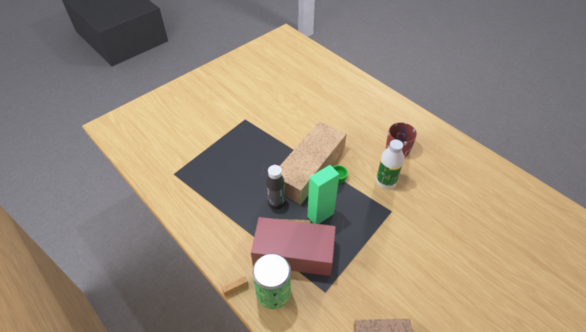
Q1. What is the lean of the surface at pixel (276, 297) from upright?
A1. 0°

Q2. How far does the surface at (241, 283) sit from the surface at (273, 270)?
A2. 0.113 m

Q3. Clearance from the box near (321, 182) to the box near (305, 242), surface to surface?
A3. 0.032 m

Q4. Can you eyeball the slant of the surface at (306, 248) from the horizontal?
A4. 0°

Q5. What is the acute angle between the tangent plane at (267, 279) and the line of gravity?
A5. 90°

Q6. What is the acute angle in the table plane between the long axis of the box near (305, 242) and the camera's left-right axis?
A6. 8°

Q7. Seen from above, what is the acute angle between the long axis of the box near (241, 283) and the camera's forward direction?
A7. 62°

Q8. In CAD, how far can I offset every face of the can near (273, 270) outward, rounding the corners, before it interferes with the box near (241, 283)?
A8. 0.019 m

